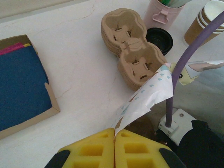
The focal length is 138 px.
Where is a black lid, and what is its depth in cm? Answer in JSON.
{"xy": [159, 36], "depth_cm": 41.5}
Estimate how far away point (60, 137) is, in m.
0.317
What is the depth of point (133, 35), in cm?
37.8
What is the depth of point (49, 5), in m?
0.473
